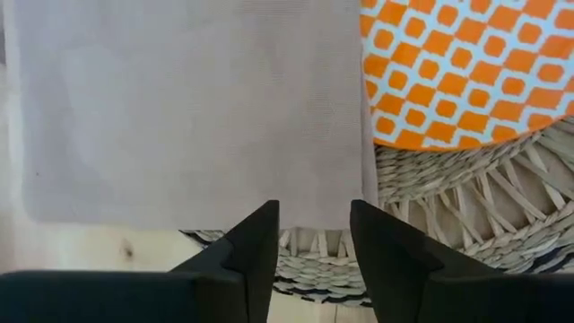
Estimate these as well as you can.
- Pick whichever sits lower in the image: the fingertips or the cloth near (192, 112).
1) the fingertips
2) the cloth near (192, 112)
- 1) the fingertips
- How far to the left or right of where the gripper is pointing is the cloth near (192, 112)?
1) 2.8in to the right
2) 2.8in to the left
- 2) 2.8in to the left
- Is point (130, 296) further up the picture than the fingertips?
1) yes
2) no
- 2) no
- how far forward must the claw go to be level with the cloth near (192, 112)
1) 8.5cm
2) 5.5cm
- 1) 8.5cm
